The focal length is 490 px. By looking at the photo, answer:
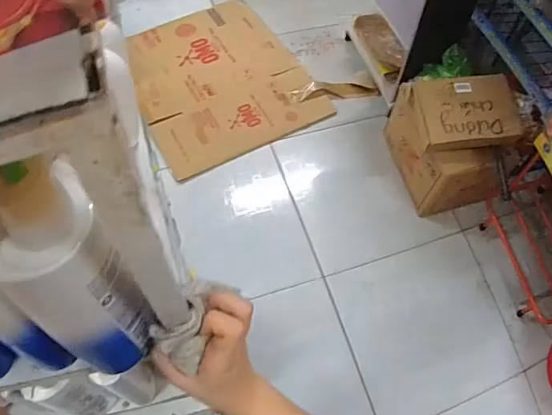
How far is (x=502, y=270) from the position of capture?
4.681 feet

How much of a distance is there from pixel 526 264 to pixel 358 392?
690 millimetres

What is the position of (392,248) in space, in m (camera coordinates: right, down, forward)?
(0.353, 0.125, 1.461)

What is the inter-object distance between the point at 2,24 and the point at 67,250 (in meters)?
0.134

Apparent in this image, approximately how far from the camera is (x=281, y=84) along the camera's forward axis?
1.724 metres

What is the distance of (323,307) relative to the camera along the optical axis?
1372mm

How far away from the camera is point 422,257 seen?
1471 mm

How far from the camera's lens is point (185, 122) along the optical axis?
5.362ft

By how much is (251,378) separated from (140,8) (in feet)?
6.268

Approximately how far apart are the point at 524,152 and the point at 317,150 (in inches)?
27.59

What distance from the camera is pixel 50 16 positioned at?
0.411ft

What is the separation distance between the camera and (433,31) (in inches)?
51.95

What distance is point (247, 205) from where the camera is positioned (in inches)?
60.16

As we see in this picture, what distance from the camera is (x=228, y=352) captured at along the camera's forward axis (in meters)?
0.333

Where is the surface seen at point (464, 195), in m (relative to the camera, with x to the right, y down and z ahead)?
(0.590, -0.038, 1.460)

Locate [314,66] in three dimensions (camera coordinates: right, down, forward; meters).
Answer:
(0.146, -0.522, 1.773)
